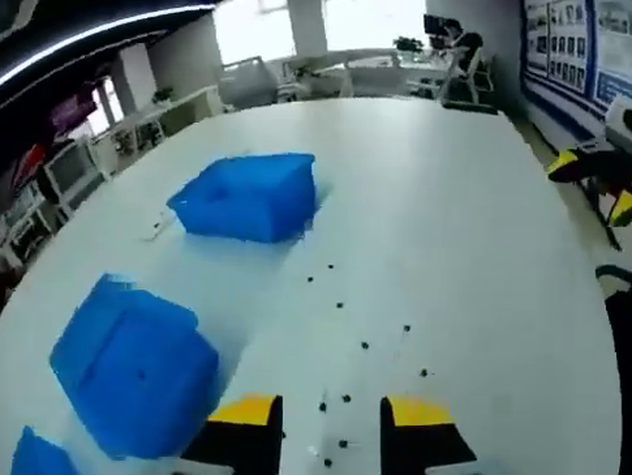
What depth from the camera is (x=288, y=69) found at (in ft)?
13.29

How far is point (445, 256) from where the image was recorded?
235 mm

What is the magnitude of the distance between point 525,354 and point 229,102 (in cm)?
214.7

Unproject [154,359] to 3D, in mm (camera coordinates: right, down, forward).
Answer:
(-147, 104, 197)

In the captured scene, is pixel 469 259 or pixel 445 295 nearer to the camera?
pixel 445 295

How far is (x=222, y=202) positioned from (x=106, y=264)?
0.828 ft

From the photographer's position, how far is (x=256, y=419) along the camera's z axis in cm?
7.9

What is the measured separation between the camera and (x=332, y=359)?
7.05 inches

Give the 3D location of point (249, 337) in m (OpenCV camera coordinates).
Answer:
(-0.054, 0.079, 0.205)

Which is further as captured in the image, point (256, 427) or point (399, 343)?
point (399, 343)

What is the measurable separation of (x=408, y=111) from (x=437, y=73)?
148.9cm

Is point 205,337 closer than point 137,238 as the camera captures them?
Yes

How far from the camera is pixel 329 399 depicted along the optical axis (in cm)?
15.6

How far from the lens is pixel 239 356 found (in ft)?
0.63

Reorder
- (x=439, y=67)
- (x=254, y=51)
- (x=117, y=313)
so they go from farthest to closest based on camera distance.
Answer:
(x=254, y=51), (x=439, y=67), (x=117, y=313)

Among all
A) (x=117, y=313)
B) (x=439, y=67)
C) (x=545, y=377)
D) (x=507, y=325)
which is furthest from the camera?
(x=439, y=67)

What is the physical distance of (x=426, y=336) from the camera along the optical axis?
0.18m

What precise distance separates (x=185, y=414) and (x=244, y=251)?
0.18 metres

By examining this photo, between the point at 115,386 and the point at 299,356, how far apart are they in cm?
18.4

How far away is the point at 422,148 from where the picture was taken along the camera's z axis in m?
0.43

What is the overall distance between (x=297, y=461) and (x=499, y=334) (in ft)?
0.56

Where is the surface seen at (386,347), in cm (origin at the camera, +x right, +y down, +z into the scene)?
(5.0, 7.7, 17.8)

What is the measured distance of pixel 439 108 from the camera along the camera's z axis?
0.64m
